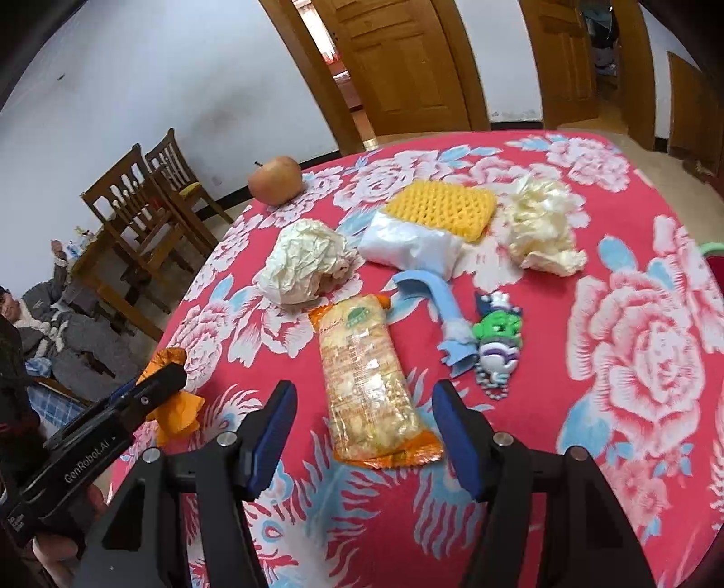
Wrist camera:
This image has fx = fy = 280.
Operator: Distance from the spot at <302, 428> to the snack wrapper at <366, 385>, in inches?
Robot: About 2.0 inches.
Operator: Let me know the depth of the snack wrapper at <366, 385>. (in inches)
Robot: About 5.0 inches.
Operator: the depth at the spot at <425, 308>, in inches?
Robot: About 6.5 inches.
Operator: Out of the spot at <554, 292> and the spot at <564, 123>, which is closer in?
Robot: The spot at <554, 292>.
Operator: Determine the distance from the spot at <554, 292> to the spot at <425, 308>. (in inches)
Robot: About 3.2 inches.
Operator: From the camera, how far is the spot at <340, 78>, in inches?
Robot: About 74.6 inches.
